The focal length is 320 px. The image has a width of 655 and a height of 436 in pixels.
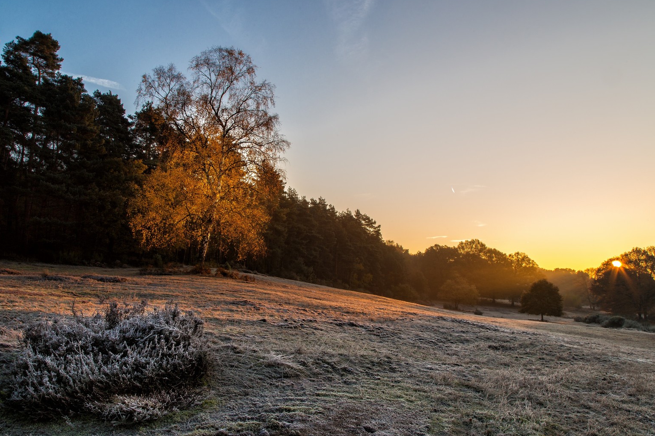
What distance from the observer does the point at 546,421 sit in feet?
10.4

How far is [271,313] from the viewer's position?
25.4ft

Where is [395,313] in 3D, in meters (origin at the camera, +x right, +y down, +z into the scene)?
(2.11, 2.99, 10.07)

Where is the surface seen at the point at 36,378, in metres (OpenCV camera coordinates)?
(-2.53, 1.40, 2.88)

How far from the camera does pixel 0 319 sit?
5053 mm

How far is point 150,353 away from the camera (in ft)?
11.3

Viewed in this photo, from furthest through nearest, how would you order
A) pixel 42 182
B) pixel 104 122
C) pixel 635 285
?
pixel 635 285, pixel 104 122, pixel 42 182

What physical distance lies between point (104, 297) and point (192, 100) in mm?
14707

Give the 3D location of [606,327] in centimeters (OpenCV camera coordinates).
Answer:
(1573, 620, 1809)

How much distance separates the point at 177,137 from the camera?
1895cm

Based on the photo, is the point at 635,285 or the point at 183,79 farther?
the point at 635,285

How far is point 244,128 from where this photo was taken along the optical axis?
1905cm

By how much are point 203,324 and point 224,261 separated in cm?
3967

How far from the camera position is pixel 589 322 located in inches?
985

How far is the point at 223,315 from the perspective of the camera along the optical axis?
273 inches

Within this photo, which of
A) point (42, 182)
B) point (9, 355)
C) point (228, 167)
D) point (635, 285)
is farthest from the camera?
point (635, 285)

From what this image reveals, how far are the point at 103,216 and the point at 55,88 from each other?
10371mm

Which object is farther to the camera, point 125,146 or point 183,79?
point 125,146

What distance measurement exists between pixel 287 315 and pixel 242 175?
40.6 feet

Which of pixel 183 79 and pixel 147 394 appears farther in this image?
pixel 183 79

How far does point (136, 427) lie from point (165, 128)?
20002 mm

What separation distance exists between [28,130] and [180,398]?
1160 inches

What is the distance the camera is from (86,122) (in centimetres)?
2549
